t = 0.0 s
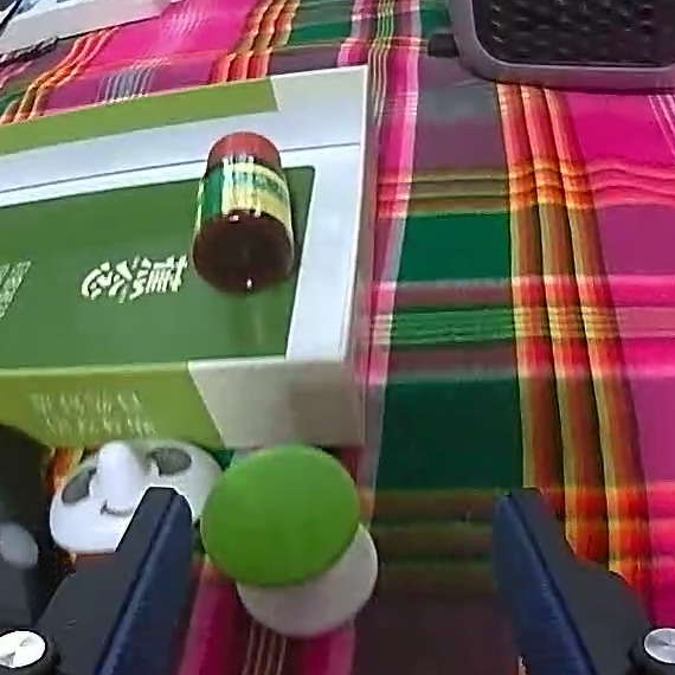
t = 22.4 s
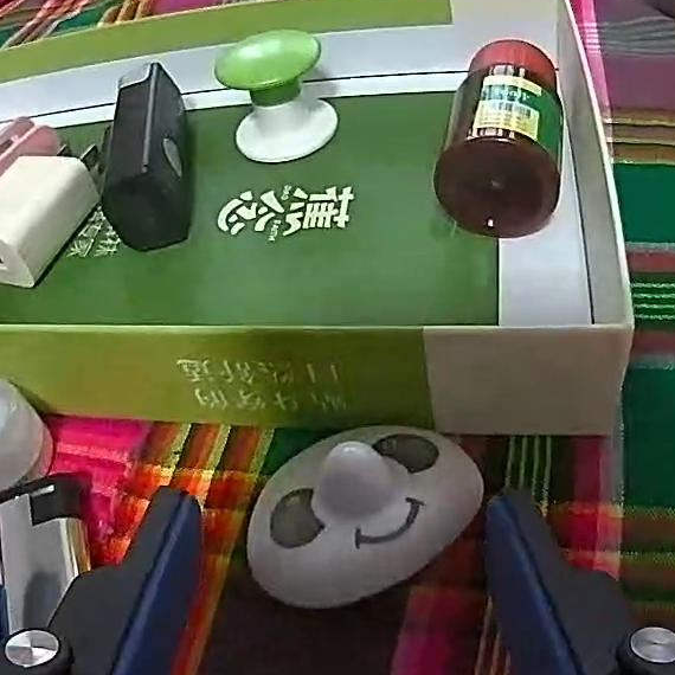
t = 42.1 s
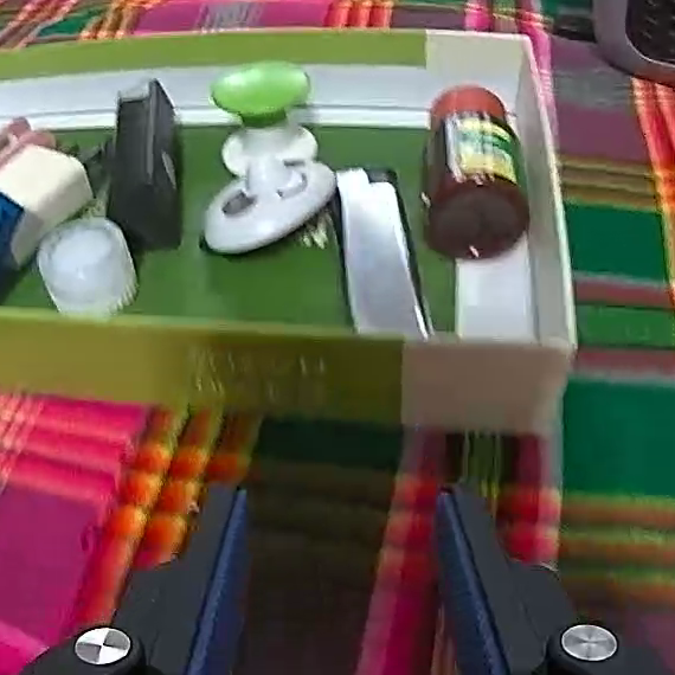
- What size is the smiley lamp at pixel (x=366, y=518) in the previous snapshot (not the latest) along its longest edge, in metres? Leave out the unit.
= 0.044
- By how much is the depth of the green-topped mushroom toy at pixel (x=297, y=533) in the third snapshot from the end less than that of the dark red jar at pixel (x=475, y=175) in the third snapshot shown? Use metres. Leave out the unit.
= 0.054
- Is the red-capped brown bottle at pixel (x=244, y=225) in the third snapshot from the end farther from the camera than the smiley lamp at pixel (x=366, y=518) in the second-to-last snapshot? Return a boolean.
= true
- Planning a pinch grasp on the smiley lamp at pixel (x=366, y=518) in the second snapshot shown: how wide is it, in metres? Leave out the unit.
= 0.028
